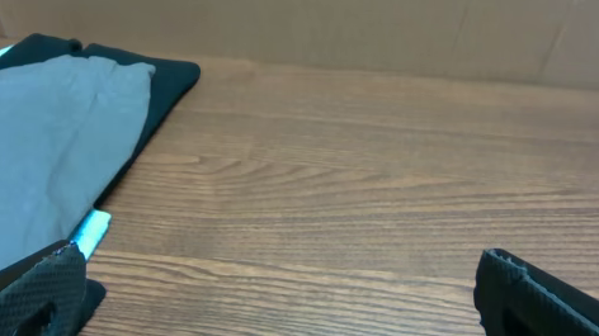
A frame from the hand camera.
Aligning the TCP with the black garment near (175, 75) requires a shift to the left.
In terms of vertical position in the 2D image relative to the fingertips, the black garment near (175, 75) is further up.
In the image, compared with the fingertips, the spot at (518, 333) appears lower.
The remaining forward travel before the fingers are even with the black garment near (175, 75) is 15.9 in.
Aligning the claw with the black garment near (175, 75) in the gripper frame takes 5.2 in to the left and 4.0 in down.
